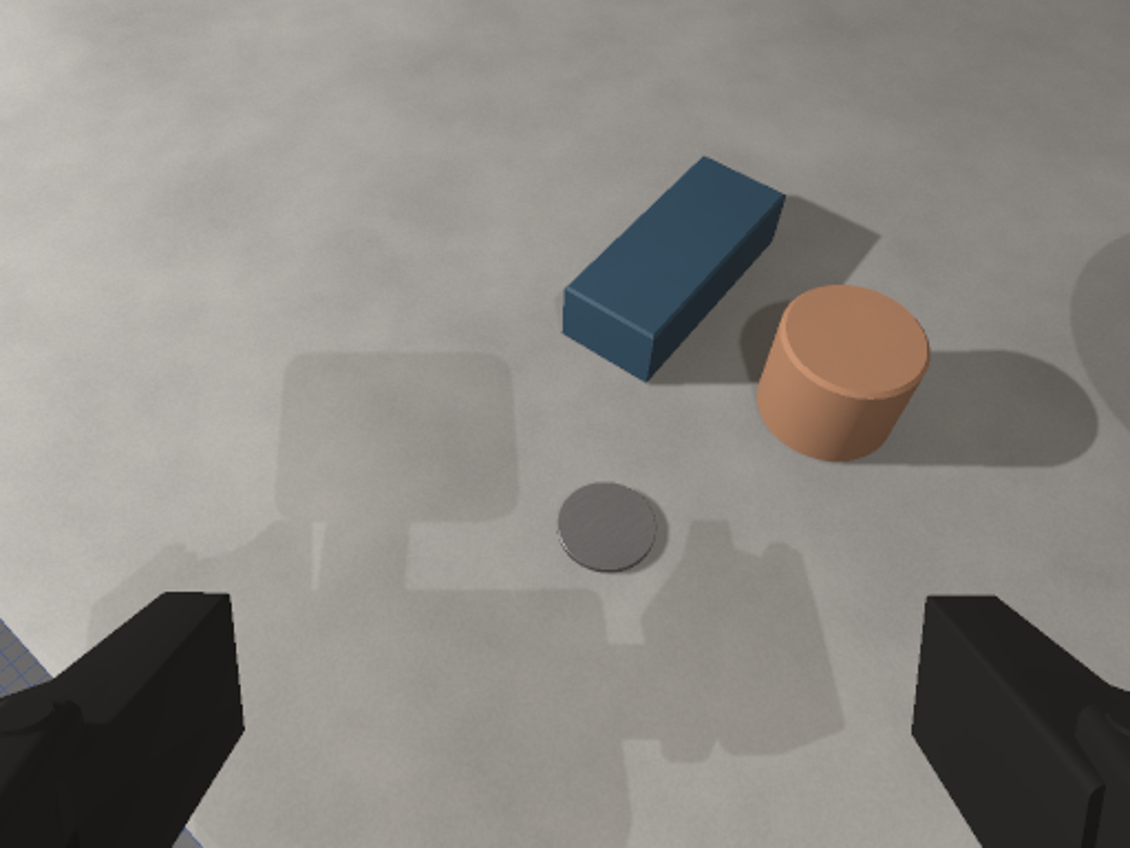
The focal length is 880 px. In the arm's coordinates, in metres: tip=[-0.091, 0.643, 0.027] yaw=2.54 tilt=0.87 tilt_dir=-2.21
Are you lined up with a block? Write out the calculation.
Block: at (672, 268)
Going straight down, the gripper lands at: (558, 813)
Error right in the image ~ 0.025 m
Error up in the image ~ 0.124 m
Image right, in the arm's axes = (cos(yaw), sin(yaw)) = (cos(2.54), sin(2.54)) = (-0.824, 0.566)
Image up, in the arm's axes = (-sin(yaw), cos(yaw)) = (-0.566, -0.824)
Move = error right * image right + error up * image up = 0.025 * (-0.824, 0.566) + 0.124 * (-0.566, -0.824) = (-0.091, -0.088) m
Goal = tip + move = (-0.091, 0.643) + (-0.091, -0.088) = (-0.182, 0.555) m
Length of the move = sqrt((-0.091)**2 + (-0.088)**2) = 0.127 m
Lined up (within 0.02 m)? 0.127 >= 0.02, so no
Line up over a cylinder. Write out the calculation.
Cylinder: at (841, 372)
Going straight down, the gripper lands at: (558, 813)
Error right in the image ~ 0.059 m
Error up in the image ~ 0.085 m
Image right, in the arm's axes = (cos(yaw), sin(yaw)) = (cos(2.54), sin(2.54)) = (-0.824, 0.566)
Image up, in the arm's axes = (-sin(yaw), cos(yaw)) = (-0.566, -0.824)
Move = error right * image right + error up * image up = 0.059 * (-0.824, 0.566) + 0.085 * (-0.566, -0.824) = (-0.097, -0.037) m
Goal = tip + move = (-0.091, 0.643) + (-0.097, -0.037) = (-0.188, 0.606) m
Length of the move = sqrt((-0.097)**2 + (-0.037)**2) = 0.104 m
Lined up before the move (within 0.02 m)? 0.104 >= 0.02, so no
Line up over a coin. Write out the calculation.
Coin: at (605, 526)
Going straight down, the gripper lands at: (558, 813)
Error right in the image ~ 0.009 m
Error up in the image ~ 0.059 m
Image right, in the arm's axes = (cos(yaw), sin(yaw)) = (cos(2.54), sin(2.54)) = (-0.824, 0.566)
Image up, in the arm's axes = (-sin(yaw), cos(yaw)) = (-0.566, -0.824)
Move = error right * image right + error up * image up = 0.009 * (-0.824, 0.566) + 0.059 * (-0.566, -0.824) = (-0.041, -0.044) m
Goal = tip + move = (-0.091, 0.643) + (-0.041, -0.044) = (-0.132, 0.599) m
Length of the move = sqrt((-0.041)**2 + (-0.044)**2) = 0.060 m
Lined up before the move (within 0.02 m)? 0.060 >= 0.02, so no
